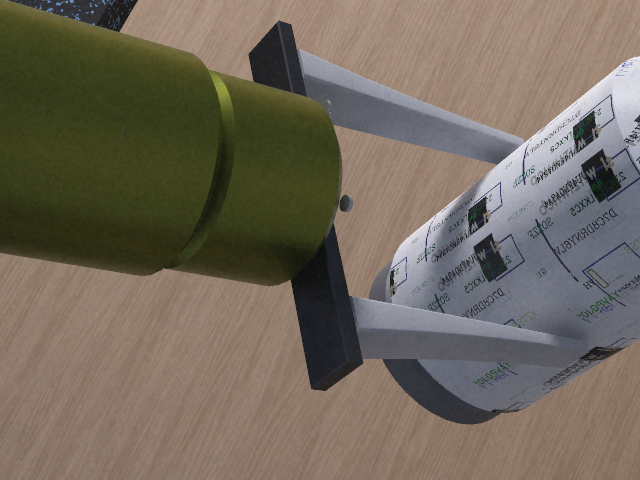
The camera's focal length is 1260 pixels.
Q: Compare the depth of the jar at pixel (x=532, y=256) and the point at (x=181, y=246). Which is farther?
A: the jar at pixel (x=532, y=256)
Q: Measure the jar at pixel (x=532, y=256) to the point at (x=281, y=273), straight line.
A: 9.4 centimetres
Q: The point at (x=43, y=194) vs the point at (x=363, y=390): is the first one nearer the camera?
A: yes
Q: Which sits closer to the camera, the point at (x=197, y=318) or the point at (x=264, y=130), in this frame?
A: the point at (x=264, y=130)
